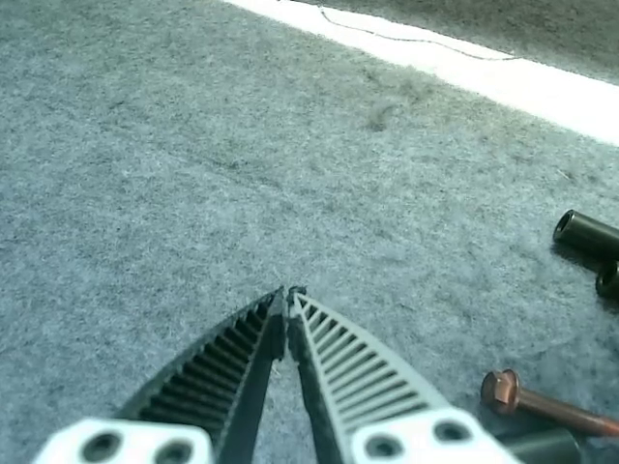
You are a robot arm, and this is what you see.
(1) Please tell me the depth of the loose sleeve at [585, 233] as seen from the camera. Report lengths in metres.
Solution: That's 0.225 meters.
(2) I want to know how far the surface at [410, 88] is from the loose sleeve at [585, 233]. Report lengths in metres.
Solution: approx 0.142 meters
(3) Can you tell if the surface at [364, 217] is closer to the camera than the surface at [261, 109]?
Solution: yes
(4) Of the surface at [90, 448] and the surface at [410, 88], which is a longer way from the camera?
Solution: It would be the surface at [410, 88].
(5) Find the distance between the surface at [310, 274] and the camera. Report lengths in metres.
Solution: Its depth is about 0.222 meters.
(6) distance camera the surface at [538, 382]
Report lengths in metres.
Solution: Roughly 0.199 meters from the viewpoint.
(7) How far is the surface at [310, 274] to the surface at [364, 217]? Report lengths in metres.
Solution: They're about 0.046 meters apart.
